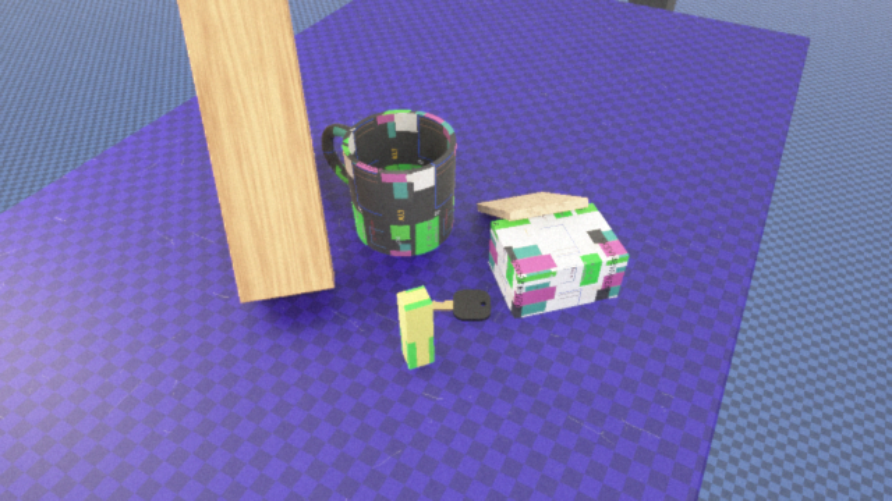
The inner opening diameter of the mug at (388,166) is 7.2 cm.
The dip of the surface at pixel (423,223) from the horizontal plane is 88 degrees.
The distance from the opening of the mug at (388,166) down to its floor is 7.1 cm.
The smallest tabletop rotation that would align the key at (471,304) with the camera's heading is 90 degrees.
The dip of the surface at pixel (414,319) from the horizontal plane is 90 degrees.
